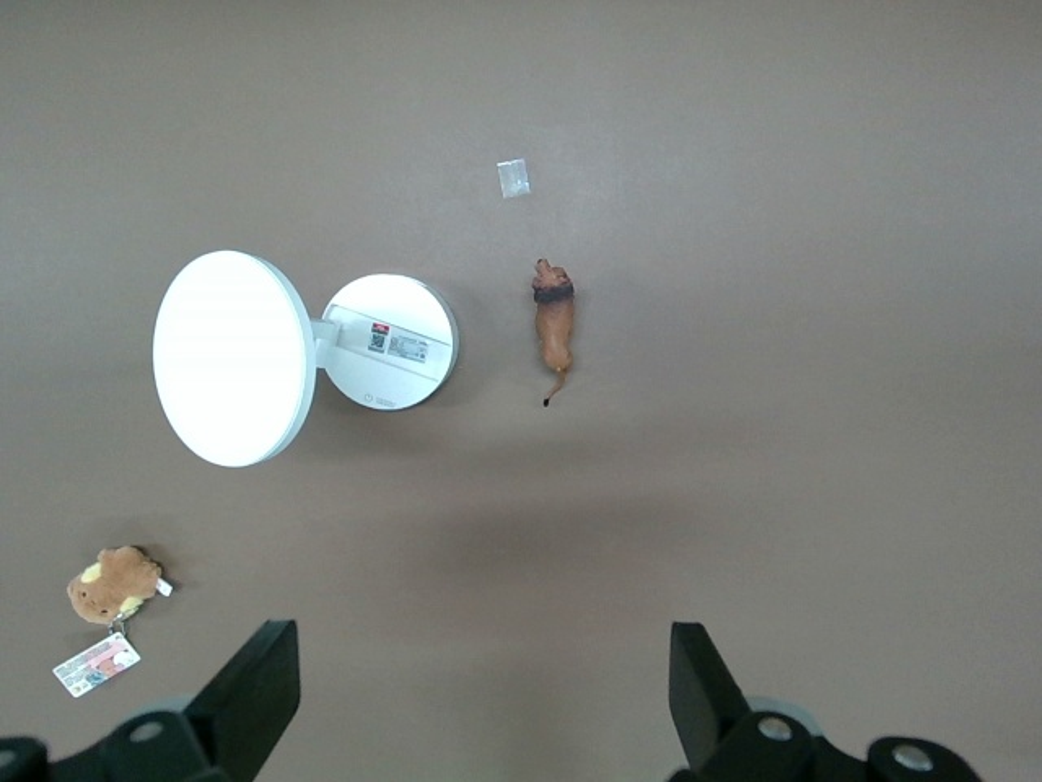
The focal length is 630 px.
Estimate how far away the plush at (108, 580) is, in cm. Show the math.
Actual size: about 5.9 cm
Edges: (93, 564), (137, 609)
Size in pixels = sqrt((137 - 93)^2 + (609 - 564)^2) = 63 px
Distance = focal length * actual size / size in pixels = 630 * 5.9 / 63 = 59.0 cm
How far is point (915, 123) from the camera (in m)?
0.54
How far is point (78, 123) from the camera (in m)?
0.56
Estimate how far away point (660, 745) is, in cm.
63.5
